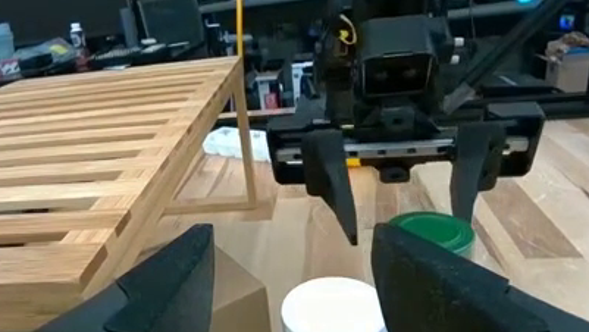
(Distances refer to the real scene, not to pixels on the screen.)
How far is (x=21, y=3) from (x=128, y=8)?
0.622 m

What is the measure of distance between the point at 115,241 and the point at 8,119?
247mm

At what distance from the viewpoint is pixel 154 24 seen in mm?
2710

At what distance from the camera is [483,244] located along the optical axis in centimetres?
44.2

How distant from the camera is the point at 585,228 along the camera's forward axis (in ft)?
1.504

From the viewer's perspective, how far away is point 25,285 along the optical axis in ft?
0.392

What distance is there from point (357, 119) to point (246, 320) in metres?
0.162

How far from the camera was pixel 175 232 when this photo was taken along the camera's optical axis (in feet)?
1.637

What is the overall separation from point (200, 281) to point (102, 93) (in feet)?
1.115

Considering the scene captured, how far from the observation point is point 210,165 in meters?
0.679

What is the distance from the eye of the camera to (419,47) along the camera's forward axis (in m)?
0.309

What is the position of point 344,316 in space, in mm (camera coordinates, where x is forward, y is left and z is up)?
(204, -20, -64)

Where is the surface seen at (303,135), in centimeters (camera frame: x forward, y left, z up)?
(34.1, -0.5, 2.1)

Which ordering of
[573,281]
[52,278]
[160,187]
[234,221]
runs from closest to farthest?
[52,278] < [160,187] < [573,281] < [234,221]

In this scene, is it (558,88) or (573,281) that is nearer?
(573,281)

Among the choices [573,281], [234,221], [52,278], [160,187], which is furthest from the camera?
[234,221]

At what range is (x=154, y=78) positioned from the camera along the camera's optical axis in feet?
1.395

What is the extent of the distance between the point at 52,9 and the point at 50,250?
2962 mm

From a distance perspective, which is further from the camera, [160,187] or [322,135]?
[322,135]

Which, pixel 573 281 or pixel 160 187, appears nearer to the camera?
pixel 160 187

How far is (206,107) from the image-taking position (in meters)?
0.310

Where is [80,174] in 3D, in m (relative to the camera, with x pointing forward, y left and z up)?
(0.204, 0.097, -0.004)

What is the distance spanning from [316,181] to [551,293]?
7.73 inches
